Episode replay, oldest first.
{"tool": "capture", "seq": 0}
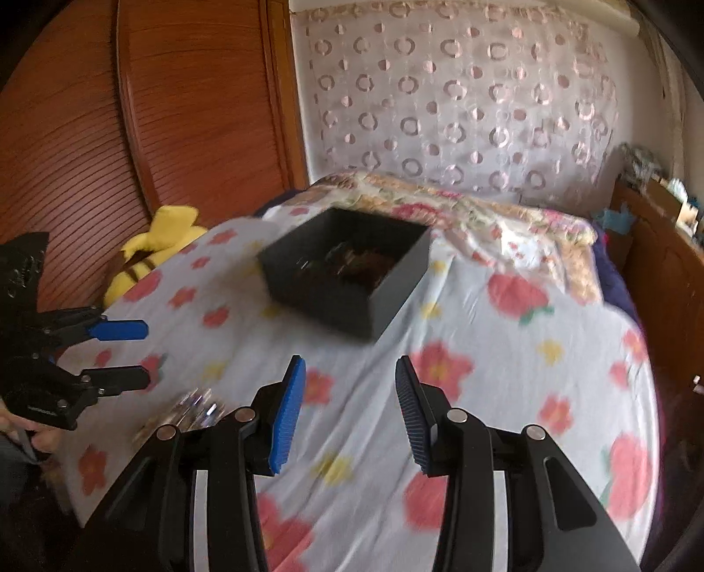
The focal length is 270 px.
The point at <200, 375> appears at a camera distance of 20.8 cm.
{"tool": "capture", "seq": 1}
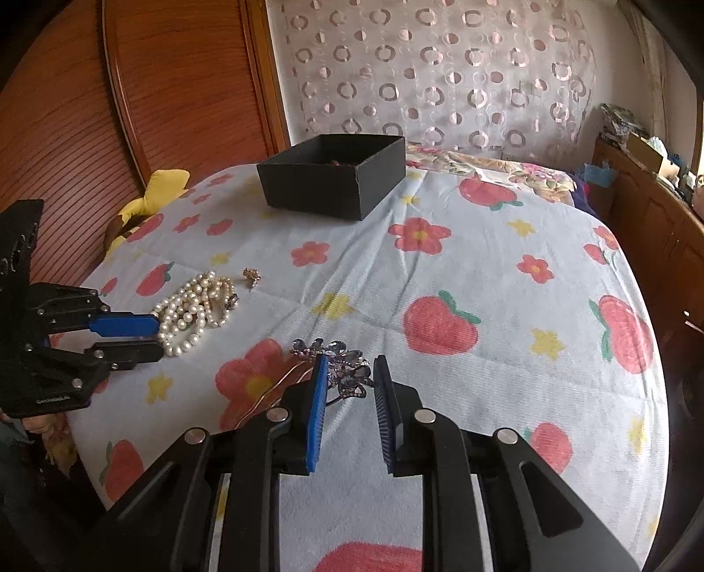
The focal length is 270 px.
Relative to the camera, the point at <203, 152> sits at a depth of 85.2 cm.
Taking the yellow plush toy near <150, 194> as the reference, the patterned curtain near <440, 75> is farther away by 77.5 cm.
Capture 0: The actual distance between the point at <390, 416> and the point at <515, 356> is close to 12.0 cm.
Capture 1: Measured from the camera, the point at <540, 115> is 119.6 cm away.
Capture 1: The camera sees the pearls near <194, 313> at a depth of 18.4 cm.
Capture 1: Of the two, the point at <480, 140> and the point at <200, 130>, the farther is the point at <480, 140>.
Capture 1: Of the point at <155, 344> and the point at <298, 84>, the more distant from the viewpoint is the point at <298, 84>.
